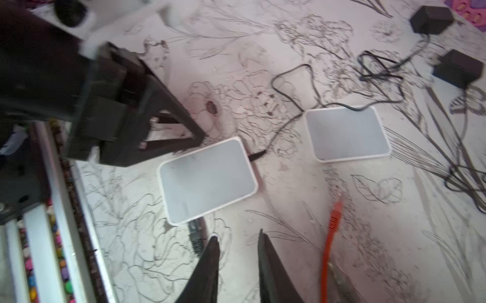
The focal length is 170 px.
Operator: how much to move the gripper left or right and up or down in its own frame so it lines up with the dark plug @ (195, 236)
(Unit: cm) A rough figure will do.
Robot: 4 cm to the left, 8 cm down
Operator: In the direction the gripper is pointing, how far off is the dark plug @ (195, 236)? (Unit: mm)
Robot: 64 mm
